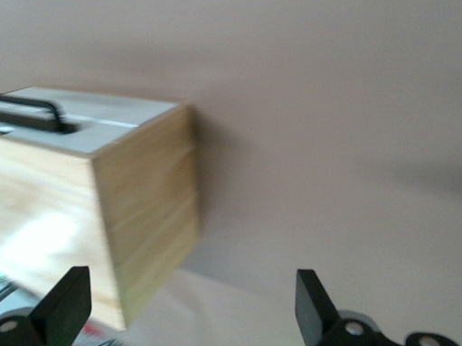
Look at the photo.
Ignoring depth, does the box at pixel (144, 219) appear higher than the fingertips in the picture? Yes.
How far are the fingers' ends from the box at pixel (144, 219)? About 12.6 inches from the box at pixel (144, 219).
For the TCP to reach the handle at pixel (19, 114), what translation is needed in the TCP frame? Approximately 10.5 inches to the left, 2.8 inches up and 13.2 inches forward.
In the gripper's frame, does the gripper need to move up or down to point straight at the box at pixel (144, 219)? In gripper coordinates, pointing straight at the box at pixel (144, 219) requires the gripper to move down.
